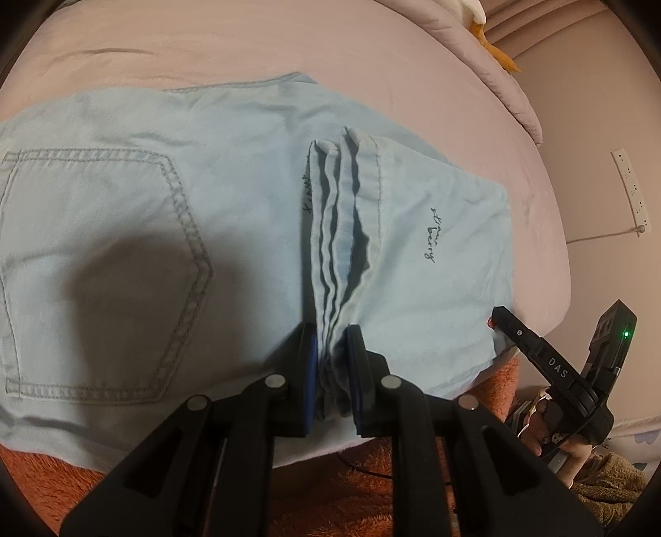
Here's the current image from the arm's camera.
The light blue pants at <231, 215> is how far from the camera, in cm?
9.7cm from the camera.
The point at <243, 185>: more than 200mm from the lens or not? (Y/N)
N
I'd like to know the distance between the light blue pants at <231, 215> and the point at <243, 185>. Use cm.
1.6cm
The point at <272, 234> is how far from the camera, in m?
Roughly 0.107m.
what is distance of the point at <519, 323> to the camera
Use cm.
Maybe 18.6cm.
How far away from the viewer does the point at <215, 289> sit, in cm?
The point at <215, 289> sits about 9.0cm away.
